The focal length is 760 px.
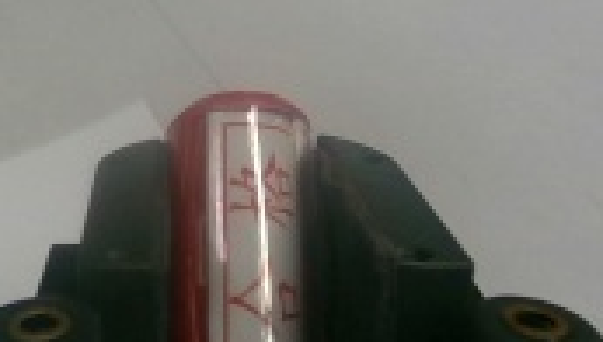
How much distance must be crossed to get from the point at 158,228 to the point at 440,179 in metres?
0.209

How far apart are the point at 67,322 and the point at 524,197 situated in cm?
23.5

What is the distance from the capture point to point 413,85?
305 millimetres

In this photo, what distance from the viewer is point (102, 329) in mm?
72

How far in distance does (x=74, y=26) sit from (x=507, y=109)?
0.565ft

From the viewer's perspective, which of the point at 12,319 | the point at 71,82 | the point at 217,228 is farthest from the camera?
the point at 71,82

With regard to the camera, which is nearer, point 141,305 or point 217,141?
point 141,305

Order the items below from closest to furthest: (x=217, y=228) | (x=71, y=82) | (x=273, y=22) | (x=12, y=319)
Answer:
(x=12, y=319)
(x=217, y=228)
(x=71, y=82)
(x=273, y=22)

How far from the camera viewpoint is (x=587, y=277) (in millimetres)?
266

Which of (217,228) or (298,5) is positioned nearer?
(217,228)

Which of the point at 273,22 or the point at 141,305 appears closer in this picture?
the point at 141,305

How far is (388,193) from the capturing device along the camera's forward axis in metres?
0.089

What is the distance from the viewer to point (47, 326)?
0.068 metres

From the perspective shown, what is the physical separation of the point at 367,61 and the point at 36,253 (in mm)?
150

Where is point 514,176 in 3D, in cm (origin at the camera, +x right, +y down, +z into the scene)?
(7.4, 0.2, 28.6)

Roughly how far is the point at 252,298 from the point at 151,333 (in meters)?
0.016

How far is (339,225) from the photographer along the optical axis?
0.089 meters

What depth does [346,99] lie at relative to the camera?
29.6cm

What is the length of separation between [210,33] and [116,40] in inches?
1.51

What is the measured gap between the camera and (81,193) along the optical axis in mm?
253

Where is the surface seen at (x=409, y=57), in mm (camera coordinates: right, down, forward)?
(42, -45, 314)

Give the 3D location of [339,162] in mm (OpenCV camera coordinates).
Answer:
(4, -1, 95)

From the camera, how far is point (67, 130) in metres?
0.268
